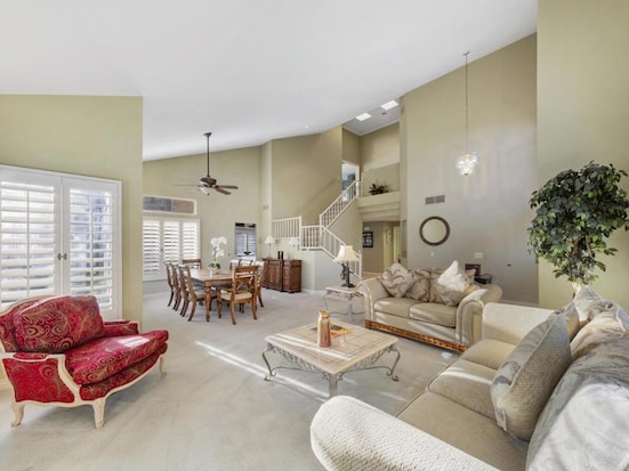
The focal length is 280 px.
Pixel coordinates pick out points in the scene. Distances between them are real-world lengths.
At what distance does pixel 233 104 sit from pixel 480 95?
202 inches

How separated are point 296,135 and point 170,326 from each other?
20.1ft

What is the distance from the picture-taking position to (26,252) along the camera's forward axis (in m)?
2.68

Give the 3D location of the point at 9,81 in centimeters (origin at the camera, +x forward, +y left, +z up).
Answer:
(262, 273, 138)

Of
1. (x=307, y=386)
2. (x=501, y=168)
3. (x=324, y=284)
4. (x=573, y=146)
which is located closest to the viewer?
(x=307, y=386)

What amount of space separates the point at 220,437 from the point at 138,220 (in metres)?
2.67

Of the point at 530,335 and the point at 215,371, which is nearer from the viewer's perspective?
the point at 530,335

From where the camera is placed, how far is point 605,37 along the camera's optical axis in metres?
3.19

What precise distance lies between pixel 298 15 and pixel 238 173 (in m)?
6.11

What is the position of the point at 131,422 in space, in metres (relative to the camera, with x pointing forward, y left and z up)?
(2.12, 1.36, -1.39)

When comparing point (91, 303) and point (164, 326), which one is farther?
point (164, 326)

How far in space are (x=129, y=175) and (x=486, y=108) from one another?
21.9 ft

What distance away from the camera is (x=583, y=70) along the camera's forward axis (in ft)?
10.9

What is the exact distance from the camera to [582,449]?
668 mm

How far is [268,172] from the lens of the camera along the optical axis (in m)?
8.62

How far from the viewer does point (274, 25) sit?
118 inches

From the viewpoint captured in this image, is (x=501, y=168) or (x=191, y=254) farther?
(x=191, y=254)

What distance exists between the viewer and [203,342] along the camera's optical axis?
3.75 metres

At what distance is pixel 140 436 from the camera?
6.49 ft

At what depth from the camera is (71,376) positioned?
2.04m

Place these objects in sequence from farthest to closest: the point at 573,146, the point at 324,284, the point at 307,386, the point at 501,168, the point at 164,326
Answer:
the point at 324,284, the point at 501,168, the point at 164,326, the point at 573,146, the point at 307,386

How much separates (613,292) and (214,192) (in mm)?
8292

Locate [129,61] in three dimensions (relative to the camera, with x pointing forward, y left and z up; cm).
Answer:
(283, 181, 171)
